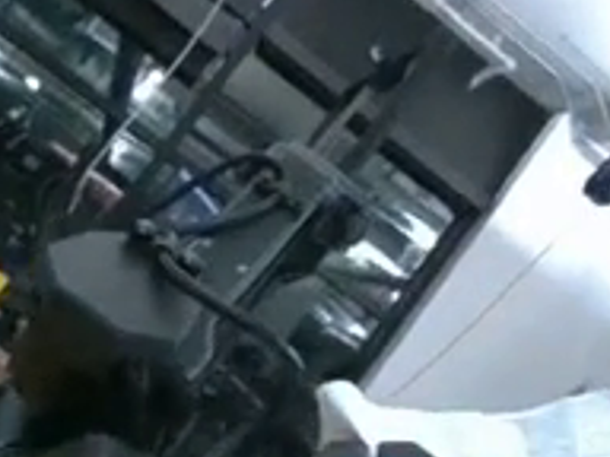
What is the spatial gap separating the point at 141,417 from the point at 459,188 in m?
4.203

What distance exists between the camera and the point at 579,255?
14.815 ft

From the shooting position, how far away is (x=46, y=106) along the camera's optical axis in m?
4.093

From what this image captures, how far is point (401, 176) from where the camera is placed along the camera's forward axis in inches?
178.32

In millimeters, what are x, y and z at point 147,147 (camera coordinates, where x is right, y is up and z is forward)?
(-631, 318, 4146)

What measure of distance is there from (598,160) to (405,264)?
37.80 inches

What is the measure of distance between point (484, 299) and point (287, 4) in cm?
150.0

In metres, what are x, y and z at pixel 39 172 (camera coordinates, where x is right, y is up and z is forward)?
(-1.051, 0.215, 4.079)

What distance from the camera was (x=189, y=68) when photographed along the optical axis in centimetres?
420.2

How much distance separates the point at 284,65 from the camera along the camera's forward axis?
4.288 metres

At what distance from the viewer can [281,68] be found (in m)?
4.289

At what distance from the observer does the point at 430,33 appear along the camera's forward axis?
4455mm

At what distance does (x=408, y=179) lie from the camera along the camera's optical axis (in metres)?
4.531

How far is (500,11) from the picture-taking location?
4.368m

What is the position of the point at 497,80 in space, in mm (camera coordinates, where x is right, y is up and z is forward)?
(837, 638, 4595)
